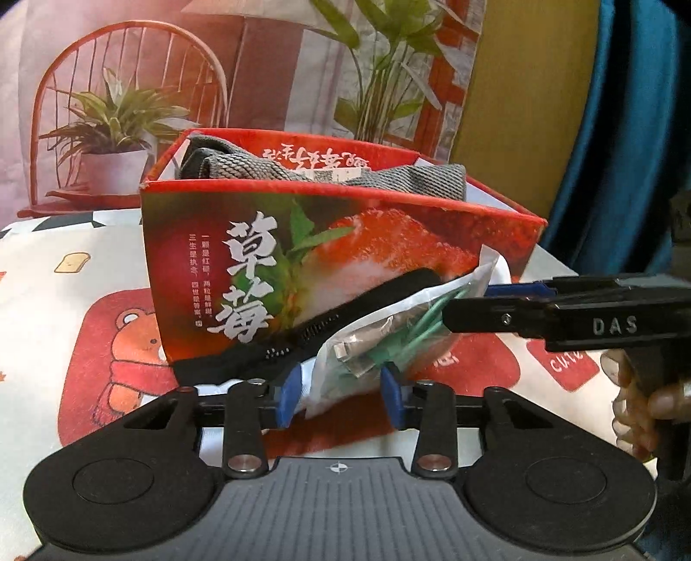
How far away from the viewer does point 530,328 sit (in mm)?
135

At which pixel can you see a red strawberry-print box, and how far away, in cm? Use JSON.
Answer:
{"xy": [328, 259], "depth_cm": 19.1}

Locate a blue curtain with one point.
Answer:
(626,130)

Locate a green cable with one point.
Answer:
(379, 341)

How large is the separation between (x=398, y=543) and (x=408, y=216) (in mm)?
177

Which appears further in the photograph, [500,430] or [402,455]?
[402,455]

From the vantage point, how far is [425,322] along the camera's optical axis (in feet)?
0.569

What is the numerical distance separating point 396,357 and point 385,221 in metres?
0.079

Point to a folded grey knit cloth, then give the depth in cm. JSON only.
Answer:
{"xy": [276, 168], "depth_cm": 23.4}

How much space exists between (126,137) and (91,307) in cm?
39.9

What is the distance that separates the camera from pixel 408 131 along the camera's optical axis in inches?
24.61

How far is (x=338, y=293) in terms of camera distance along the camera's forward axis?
209 mm

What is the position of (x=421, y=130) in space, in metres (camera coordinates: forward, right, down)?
(0.633, 0.181, -0.355)

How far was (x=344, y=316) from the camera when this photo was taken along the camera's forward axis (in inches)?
8.59

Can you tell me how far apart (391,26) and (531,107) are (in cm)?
37.3

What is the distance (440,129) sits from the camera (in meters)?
0.643

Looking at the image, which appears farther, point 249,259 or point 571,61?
point 571,61

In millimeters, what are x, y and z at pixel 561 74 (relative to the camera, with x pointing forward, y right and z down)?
(493, 523, -511)

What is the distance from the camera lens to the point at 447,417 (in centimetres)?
7.9

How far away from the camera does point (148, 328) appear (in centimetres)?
22.5

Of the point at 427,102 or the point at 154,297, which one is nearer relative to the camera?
the point at 154,297
